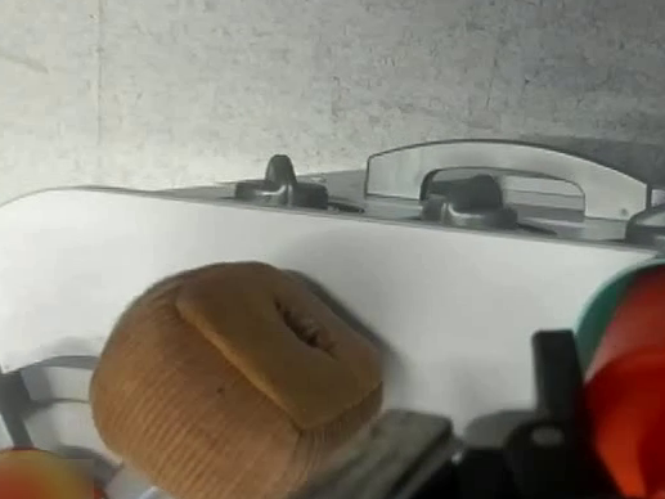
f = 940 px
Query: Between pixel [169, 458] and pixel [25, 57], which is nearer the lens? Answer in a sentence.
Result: Comparing pixel [25, 57] with pixel [169, 458], the nearer to the camera is pixel [169, 458].
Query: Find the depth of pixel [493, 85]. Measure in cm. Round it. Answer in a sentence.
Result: In this image, the depth of pixel [493, 85] is roughly 73 cm.
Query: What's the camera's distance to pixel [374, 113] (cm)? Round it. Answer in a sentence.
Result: By my estimate, pixel [374, 113] is 78 cm from the camera.
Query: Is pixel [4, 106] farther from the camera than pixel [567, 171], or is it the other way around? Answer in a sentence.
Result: Between pixel [4, 106] and pixel [567, 171], the more distant from the lens is pixel [4, 106].
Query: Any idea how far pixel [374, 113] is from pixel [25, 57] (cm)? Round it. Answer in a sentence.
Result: distance from pixel [374, 113] to pixel [25, 57] is roughly 34 cm
